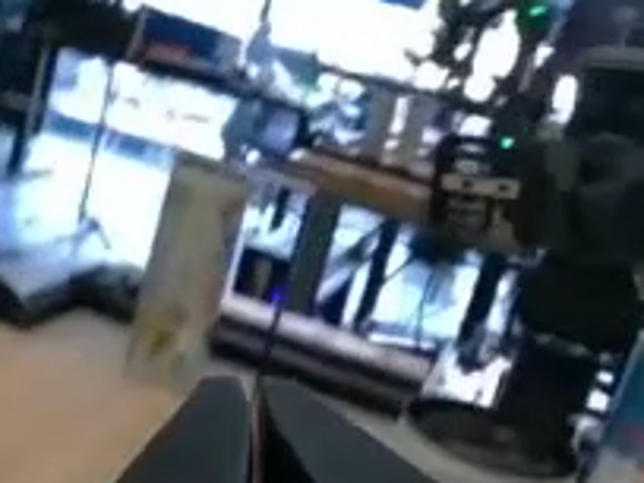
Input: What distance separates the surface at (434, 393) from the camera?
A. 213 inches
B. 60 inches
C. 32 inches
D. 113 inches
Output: C
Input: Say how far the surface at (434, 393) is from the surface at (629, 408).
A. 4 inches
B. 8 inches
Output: B
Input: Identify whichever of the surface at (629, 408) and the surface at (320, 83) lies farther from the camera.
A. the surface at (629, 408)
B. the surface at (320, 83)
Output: B
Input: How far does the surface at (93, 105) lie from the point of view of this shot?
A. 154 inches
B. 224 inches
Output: A
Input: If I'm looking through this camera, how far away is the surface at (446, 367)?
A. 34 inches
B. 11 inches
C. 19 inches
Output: A
